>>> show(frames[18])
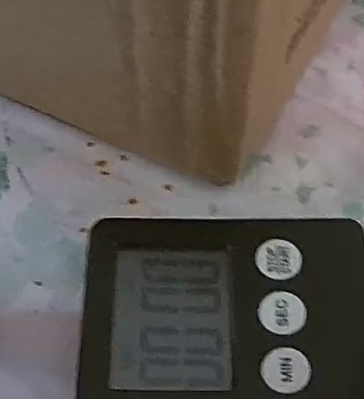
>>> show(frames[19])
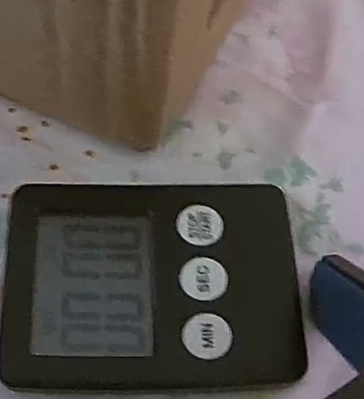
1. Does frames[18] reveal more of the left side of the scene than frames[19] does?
Yes.
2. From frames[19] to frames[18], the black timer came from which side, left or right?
Left.
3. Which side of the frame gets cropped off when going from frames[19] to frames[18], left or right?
Right.
